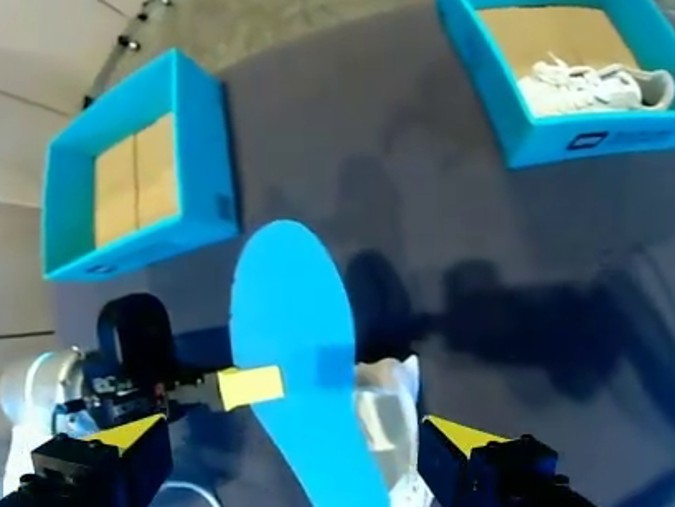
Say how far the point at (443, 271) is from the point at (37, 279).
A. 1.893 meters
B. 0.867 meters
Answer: A. 1.893 meters
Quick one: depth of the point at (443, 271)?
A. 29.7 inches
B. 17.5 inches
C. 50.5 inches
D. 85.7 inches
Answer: B. 17.5 inches
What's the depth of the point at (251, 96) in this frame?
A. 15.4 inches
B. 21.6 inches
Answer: B. 21.6 inches
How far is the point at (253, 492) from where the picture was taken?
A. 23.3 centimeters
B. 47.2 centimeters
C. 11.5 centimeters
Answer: B. 47.2 centimeters
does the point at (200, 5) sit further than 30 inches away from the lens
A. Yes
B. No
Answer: A. Yes
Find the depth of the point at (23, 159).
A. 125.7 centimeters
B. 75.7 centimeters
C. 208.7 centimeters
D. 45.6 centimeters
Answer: A. 125.7 centimeters
